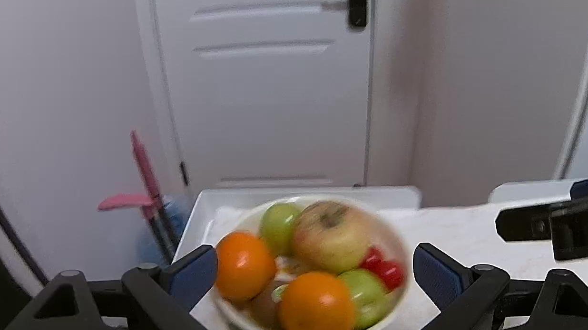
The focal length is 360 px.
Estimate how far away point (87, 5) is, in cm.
75.5
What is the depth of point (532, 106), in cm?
57.8
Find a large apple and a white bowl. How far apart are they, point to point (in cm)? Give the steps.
Large apple: pixel (332, 233), depth: about 30.6 cm
White bowl: pixel (387, 239), depth: about 37.9 cm
Gap in the image plane: about 6.7 cm
Depth gap = 37.9 - 30.6 = 7.3 cm
Total distance = sqrt(gap in the image plane^2 + depth gap^2) = sqrt(6.7^2 + 7.3^2) = 9.9 cm
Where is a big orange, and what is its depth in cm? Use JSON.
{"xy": [316, 310], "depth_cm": 24.0}
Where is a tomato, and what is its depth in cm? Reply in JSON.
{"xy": [390, 271], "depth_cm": 32.5}
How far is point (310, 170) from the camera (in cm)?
145.0
